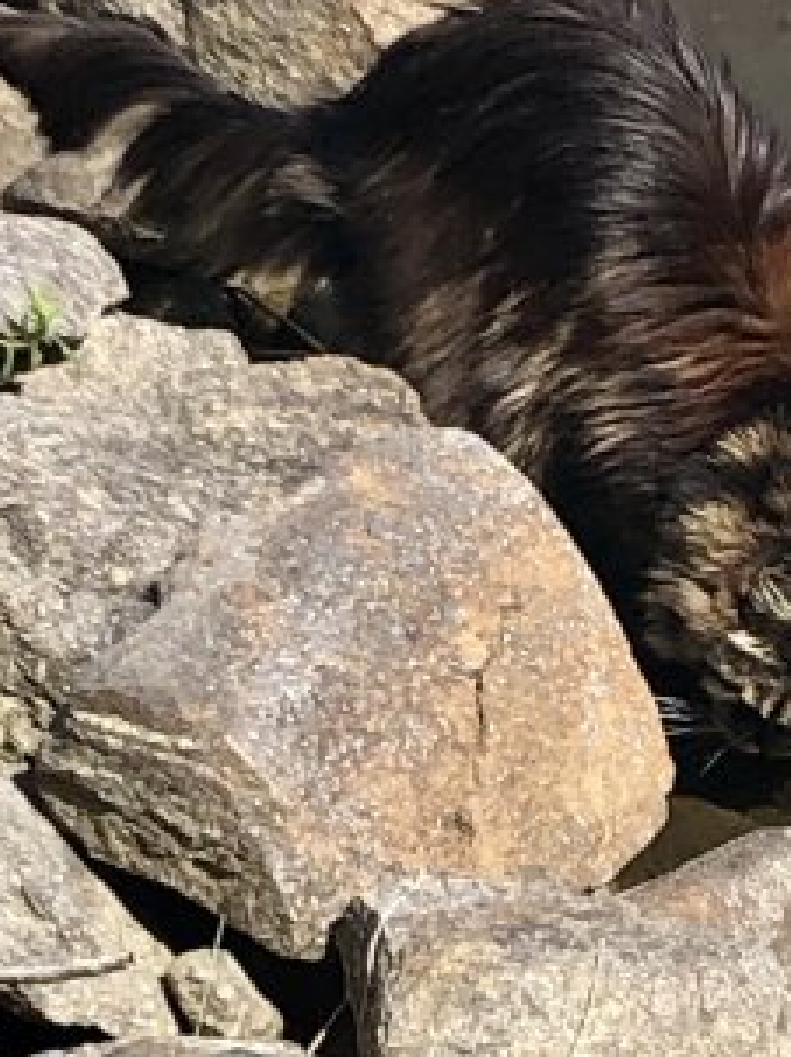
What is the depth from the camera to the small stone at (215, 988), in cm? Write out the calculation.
Edge pixels: (186, 950), (262, 1043)
True size parallel to the image plane ≈ 16.5 cm
Apparent size = √((262 - 186)² + (1043 - 950)²) = 120 px
Focal length ≈ 3180 px
Depth = focal length · true size / apparent size = 3180 · 16.5 / 120 = 437.2 cm
